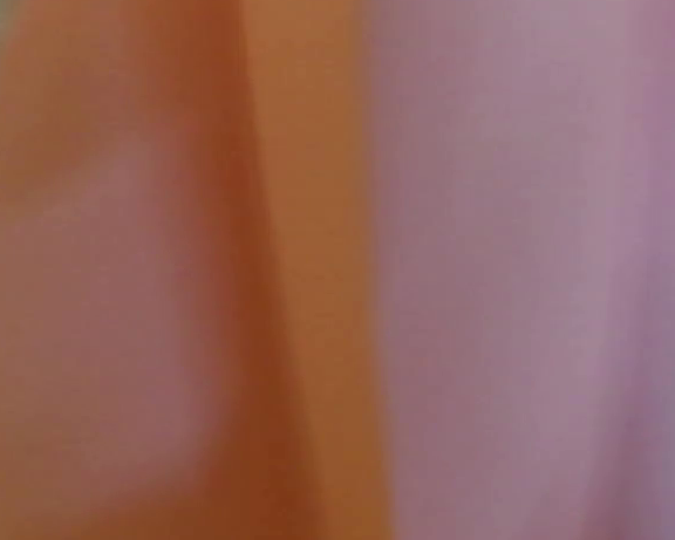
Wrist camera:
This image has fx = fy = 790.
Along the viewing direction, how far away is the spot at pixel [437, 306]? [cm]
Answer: Maybe 9.2 centimeters.
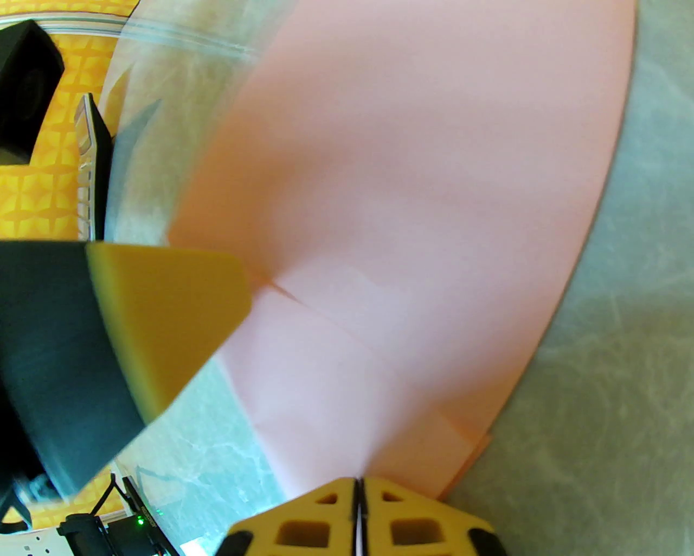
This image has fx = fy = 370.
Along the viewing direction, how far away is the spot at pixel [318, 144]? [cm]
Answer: Maybe 9.2 centimeters.
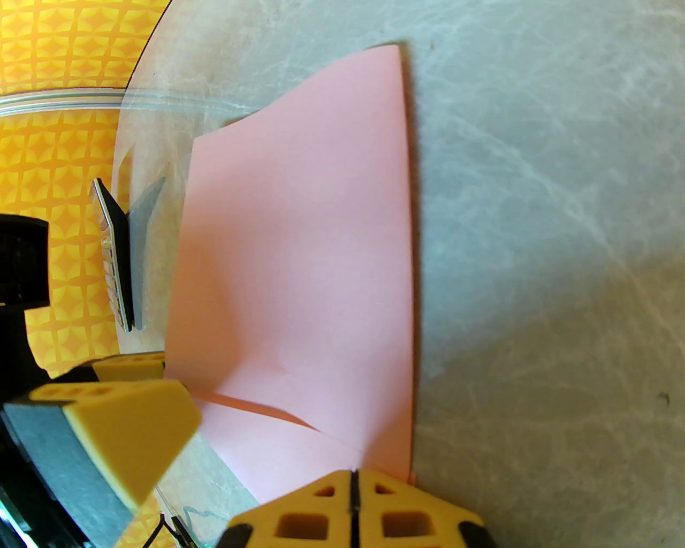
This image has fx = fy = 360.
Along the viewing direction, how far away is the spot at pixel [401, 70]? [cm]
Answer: Maybe 7.0 centimeters.
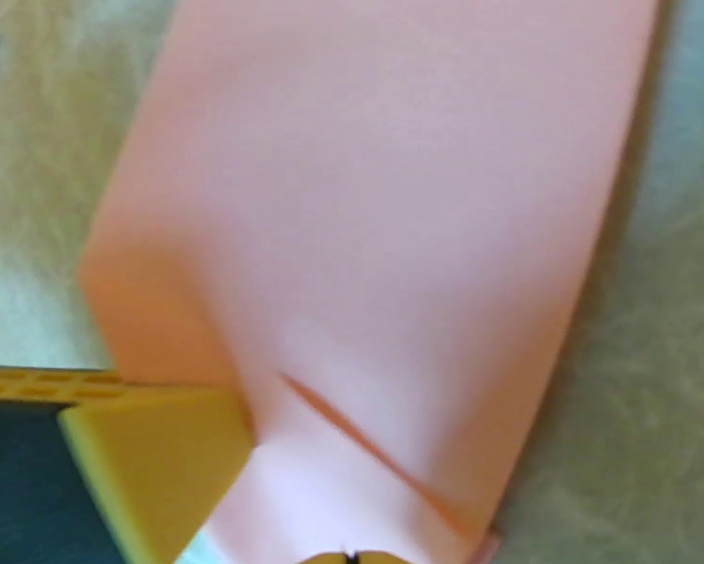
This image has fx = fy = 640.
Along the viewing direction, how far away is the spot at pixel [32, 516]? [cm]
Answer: Maybe 9.3 centimeters.
